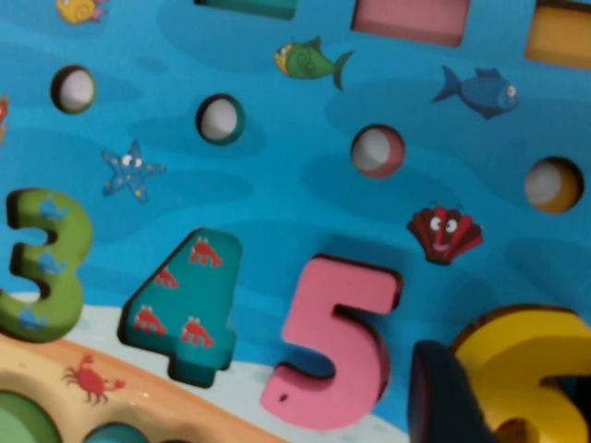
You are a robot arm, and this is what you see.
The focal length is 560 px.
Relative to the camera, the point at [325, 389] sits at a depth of 134 millimeters.
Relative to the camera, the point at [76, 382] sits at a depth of 152 millimeters.
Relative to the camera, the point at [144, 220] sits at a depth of 147 millimeters.
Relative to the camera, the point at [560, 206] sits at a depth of 131 millimeters.
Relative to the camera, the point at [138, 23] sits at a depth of 144 millimeters.
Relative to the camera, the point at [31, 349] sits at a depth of 154 millimeters.
